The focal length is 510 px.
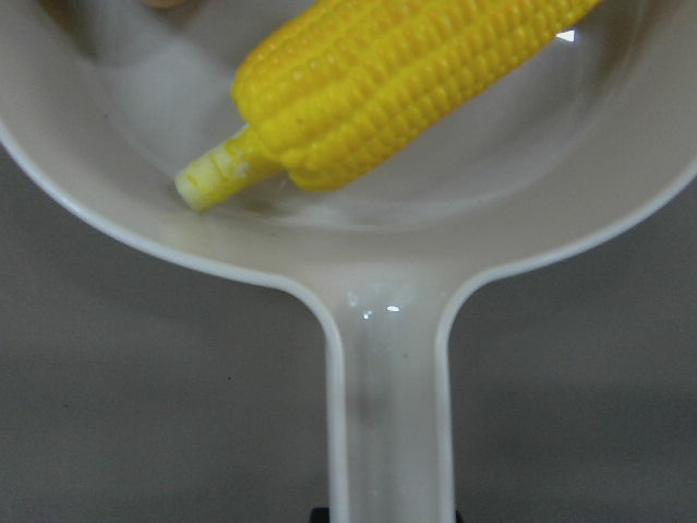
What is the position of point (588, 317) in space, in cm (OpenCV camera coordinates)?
(10.3, 2.4, 21.8)

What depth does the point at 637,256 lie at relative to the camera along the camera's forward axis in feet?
0.708

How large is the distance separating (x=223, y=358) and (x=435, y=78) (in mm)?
130

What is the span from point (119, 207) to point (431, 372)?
0.305ft

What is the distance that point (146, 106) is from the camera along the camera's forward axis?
0.176 metres

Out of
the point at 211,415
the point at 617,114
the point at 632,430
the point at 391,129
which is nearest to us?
the point at 391,129

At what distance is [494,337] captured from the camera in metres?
0.214

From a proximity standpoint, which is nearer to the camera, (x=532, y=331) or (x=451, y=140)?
(x=451, y=140)

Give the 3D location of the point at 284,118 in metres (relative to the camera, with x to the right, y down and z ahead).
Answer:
(-0.019, -0.041, 0.146)

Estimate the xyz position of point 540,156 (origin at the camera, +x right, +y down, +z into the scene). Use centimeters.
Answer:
(7.2, -3.9, 19.0)

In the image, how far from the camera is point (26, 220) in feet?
0.600

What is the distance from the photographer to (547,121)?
0.192 meters

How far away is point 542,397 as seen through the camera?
8.78 inches

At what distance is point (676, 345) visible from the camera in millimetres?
227

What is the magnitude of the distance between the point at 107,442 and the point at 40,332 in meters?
0.051

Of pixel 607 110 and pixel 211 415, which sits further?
pixel 211 415

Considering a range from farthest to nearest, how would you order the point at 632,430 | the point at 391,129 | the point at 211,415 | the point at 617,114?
the point at 632,430, the point at 211,415, the point at 617,114, the point at 391,129

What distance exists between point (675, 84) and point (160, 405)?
0.710 ft

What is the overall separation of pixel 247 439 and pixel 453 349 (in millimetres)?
93

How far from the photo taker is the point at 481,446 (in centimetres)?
22.3

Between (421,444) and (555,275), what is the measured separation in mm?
115

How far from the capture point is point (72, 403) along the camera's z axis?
0.198 metres
